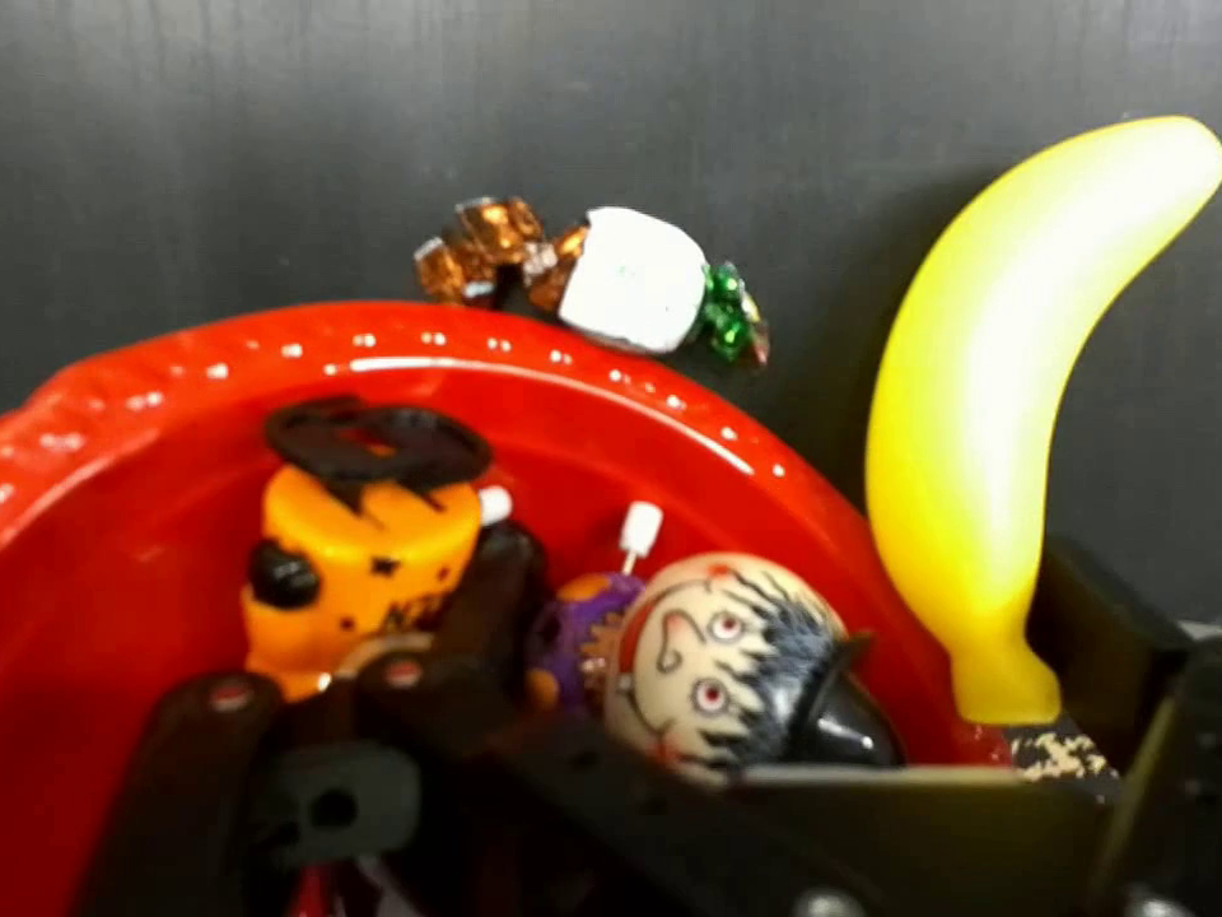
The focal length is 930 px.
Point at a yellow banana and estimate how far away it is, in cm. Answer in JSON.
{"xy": [965, 409], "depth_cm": 14.3}
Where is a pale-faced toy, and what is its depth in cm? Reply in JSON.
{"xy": [713, 656], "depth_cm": 12.9}
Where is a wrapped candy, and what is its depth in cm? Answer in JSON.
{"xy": [635, 282], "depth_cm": 15.2}
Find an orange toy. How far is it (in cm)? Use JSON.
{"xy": [359, 554], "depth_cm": 11.9}
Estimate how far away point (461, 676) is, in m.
0.110
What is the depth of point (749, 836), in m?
0.077
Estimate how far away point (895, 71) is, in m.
0.159
